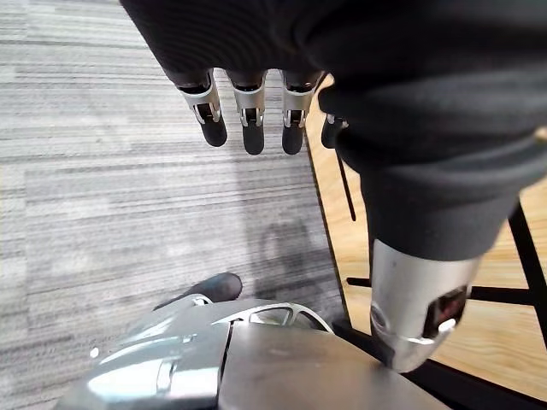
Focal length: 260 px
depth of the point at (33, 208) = 496 mm
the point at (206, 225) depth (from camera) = 581 mm
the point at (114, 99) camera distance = 580 mm
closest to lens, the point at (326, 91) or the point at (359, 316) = The point at (326, 91)
